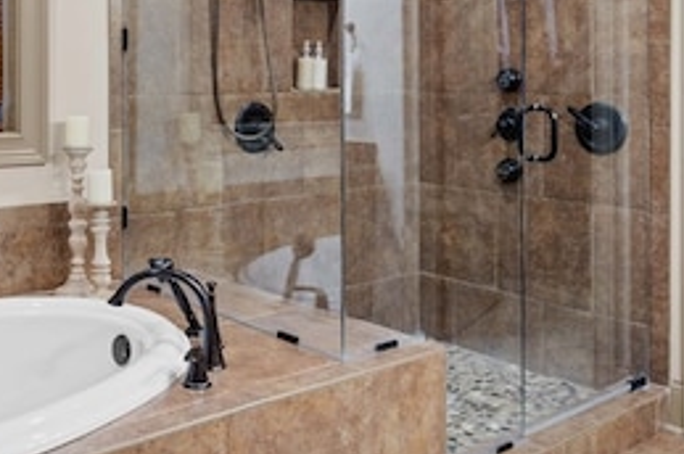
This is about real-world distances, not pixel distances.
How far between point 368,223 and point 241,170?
1.39ft

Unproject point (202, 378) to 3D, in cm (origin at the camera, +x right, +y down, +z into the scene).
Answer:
(-29, 31, 183)

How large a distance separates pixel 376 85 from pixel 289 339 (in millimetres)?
772

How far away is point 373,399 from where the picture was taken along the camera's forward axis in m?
2.02

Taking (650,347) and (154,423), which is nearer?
(154,423)

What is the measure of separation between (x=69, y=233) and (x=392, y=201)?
950 mm

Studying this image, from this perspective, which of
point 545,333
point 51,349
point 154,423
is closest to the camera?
point 154,423

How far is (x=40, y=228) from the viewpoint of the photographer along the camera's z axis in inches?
98.2

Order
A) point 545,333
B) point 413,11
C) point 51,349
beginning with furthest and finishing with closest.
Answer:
point 545,333 → point 413,11 → point 51,349

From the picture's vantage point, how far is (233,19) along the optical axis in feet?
8.57

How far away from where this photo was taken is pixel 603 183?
306 centimetres

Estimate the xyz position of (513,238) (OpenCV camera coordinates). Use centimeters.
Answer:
(55, 3, 301)

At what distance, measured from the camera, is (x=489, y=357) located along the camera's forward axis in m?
3.04

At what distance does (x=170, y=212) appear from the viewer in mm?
2701

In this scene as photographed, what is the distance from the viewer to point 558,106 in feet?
9.79

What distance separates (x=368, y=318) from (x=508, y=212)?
34.9 inches

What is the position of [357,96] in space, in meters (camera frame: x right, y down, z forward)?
(0.04, -0.37, 2.45)

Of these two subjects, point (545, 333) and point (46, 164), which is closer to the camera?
point (46, 164)

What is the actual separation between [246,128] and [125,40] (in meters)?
0.47

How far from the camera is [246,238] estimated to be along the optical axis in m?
2.64

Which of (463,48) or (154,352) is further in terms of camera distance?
(463,48)

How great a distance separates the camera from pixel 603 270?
10.3 ft

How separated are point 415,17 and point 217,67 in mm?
616
